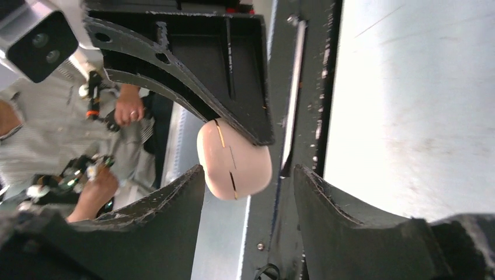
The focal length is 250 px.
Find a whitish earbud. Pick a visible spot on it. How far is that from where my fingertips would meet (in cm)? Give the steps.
Where the fingertips would meet: at (248, 170), depth ≈ 14.9 cm
Whitish earbud: at (234, 160), depth ≈ 15.1 cm
Ahead = object depth − fingertip depth = 15.1 − 14.9 = 0.2 cm
Right of the fingertips ≈ -0.8 cm
Down from the fingertips ≈ -0.6 cm
Distance = √(ahead² + right² + down²) = √(0.2² + (-0.8)² + (-0.6)²) = 1.0 cm
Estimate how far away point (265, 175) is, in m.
0.158
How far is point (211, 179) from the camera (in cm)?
15.3
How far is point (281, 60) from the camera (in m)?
0.396
